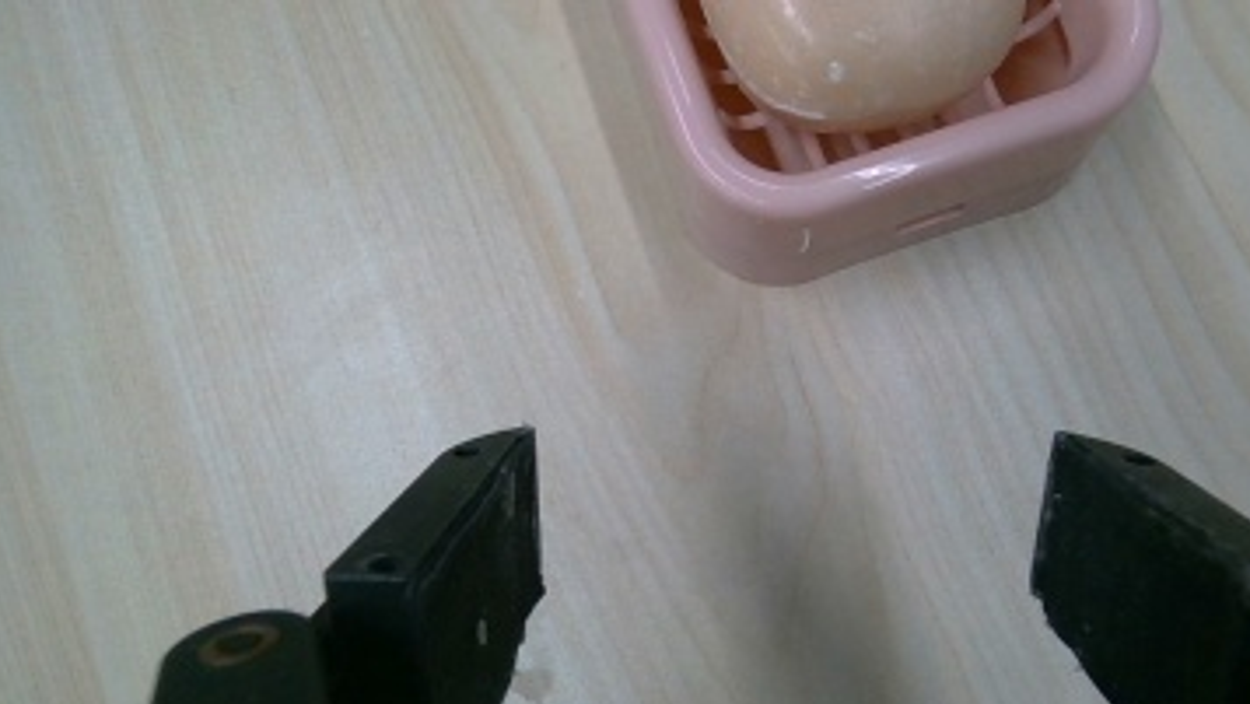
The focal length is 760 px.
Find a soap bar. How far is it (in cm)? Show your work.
Location: (856, 64)
Edge pixels: (730, 66), (996, 66)
Size in the image = 996 − 730 = 266 px
True size ≈ 4.4 cm
Depth = focal length × true size / size in the image = 760 × 4.4 / 266 = 12.6 cm
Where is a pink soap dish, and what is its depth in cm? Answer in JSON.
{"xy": [803, 201], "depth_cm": 12.5}
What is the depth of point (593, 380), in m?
0.157
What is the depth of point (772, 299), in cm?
15.7
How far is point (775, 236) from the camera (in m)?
0.133
